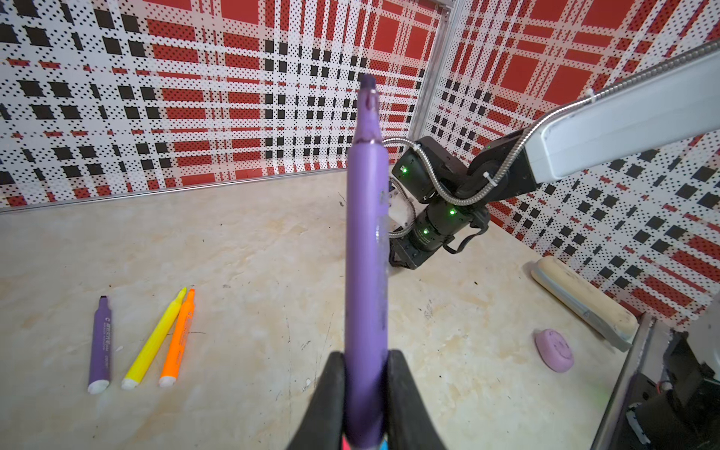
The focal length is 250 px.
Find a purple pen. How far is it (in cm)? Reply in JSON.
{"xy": [368, 163], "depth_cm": 7.3}
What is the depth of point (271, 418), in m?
0.27
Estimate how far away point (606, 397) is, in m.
0.37
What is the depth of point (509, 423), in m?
0.31
